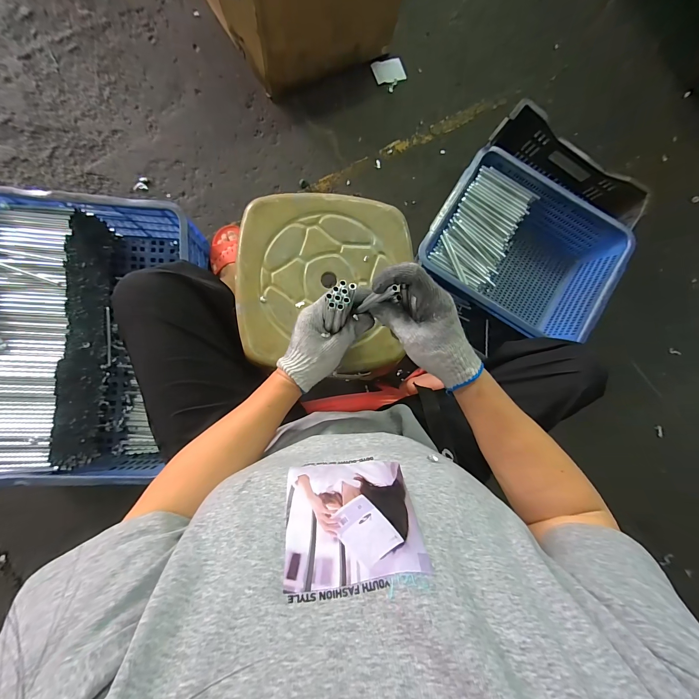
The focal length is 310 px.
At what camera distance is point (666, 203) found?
1.19 m

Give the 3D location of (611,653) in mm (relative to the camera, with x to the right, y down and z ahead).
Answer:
(138, 161, 166)

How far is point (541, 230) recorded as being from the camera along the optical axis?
0.82m

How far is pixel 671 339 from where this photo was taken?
1.22 m

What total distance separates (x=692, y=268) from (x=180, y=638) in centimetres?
173.3

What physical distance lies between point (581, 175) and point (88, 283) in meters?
1.22

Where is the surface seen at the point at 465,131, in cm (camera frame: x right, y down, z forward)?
(35.7, -67.2, 96.9)

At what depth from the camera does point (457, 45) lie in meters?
0.99

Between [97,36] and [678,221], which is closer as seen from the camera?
[97,36]

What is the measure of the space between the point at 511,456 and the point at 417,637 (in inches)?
8.60

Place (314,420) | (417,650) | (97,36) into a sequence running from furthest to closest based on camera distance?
1. (97,36)
2. (314,420)
3. (417,650)

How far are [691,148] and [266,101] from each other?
141.4 centimetres

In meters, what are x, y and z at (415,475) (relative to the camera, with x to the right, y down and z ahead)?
(0.056, 0.106, 0.266)

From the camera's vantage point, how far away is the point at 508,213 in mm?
792

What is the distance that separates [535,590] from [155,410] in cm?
42.6

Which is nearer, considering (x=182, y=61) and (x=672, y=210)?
(x=182, y=61)

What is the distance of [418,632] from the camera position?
166mm

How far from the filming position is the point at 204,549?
0.687ft

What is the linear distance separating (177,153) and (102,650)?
1043mm

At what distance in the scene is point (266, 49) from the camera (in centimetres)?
77.5

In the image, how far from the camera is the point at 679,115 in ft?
3.51

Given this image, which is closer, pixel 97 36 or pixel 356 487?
pixel 356 487

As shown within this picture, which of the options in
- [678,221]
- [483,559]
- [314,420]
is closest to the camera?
[483,559]
